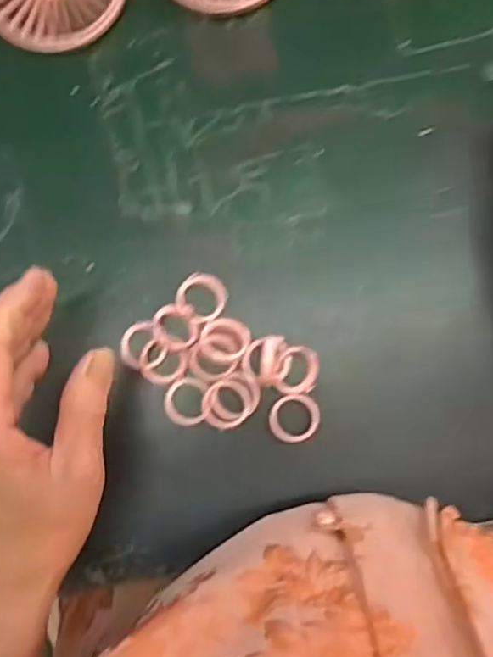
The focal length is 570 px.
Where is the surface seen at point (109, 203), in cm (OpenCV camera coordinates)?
(-8.4, -7.3, 35.0)

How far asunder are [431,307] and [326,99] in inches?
5.36

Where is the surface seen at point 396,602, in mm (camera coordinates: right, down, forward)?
(57, 105, 214)

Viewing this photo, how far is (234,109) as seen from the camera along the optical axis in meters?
0.362

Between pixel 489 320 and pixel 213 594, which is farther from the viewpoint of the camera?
pixel 489 320

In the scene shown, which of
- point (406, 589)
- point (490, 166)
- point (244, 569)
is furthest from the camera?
point (490, 166)

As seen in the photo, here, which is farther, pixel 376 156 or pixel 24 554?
pixel 376 156

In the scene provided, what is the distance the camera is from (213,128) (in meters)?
0.360

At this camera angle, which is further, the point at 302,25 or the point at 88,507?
the point at 302,25

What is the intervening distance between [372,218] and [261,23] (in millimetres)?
129

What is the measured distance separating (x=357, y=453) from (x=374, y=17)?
10.00 inches

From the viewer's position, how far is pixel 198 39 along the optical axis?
1.189 ft

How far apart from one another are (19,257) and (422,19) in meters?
0.272

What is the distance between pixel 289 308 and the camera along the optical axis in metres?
0.359

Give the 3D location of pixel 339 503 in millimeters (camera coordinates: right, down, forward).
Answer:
(45, 87, 279)

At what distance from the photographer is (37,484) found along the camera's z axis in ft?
0.790

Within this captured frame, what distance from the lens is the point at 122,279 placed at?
349 mm

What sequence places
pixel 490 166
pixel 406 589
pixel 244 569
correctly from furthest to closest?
pixel 490 166 > pixel 244 569 > pixel 406 589

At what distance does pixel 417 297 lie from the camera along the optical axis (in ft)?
1.181

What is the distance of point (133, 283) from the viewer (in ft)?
1.147

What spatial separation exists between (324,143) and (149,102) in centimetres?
10.7

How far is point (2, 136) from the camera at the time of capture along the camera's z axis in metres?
0.353

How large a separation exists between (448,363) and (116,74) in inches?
10.39
